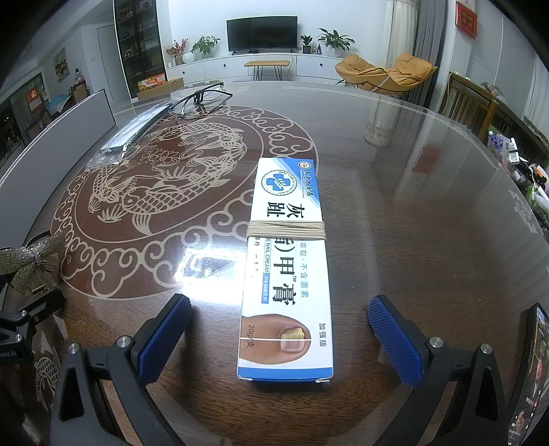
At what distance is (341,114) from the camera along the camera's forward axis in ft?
0.886

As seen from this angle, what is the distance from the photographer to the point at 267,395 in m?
0.083

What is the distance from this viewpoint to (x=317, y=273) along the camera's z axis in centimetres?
9.7

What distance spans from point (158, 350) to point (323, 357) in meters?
0.067

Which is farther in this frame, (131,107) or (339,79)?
(339,79)

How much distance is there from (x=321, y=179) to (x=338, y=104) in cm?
22.9

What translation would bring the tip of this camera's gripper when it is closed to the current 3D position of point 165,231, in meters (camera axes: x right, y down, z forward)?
(-0.085, -0.040, 0.013)

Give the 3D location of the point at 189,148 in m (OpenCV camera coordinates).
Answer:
(-0.101, -0.100, 0.212)

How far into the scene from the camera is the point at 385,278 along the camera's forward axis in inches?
4.71

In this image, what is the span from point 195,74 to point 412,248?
3429 millimetres

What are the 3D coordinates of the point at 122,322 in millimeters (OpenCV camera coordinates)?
(-99, 55, 100)

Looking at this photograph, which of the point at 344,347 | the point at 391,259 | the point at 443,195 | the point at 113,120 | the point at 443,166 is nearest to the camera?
the point at 344,347

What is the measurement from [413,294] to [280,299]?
89mm

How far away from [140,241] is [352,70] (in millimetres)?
2151

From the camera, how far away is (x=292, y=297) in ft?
0.295

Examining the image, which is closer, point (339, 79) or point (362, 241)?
point (362, 241)

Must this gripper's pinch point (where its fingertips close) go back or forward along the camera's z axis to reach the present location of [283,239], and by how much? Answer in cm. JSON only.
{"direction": "back", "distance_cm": 2.2}

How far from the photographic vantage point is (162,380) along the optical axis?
8.3cm

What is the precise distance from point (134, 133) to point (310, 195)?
294 mm

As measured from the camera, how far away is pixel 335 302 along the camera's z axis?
112 millimetres

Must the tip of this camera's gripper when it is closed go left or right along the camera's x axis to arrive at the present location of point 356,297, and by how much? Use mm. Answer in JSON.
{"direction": "right", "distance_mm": 44}

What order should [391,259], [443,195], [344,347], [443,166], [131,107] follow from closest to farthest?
[344,347] < [391,259] < [443,195] < [443,166] < [131,107]

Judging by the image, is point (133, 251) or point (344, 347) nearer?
point (344, 347)

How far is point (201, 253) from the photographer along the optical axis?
132 mm

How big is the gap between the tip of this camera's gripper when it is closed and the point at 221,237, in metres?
0.053

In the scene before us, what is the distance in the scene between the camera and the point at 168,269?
124 mm

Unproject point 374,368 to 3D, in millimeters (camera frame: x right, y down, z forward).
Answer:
(51, 70, 88)
